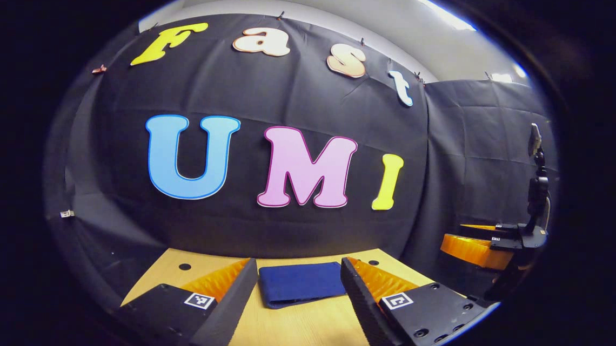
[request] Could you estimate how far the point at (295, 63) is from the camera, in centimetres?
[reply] 59.4 cm
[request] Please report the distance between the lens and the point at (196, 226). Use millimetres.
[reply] 552 mm
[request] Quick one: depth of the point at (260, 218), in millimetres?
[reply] 615 mm
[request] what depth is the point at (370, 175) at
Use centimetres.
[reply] 75.3 cm
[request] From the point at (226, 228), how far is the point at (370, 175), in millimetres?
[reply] 669 mm
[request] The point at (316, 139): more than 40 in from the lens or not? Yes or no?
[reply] no
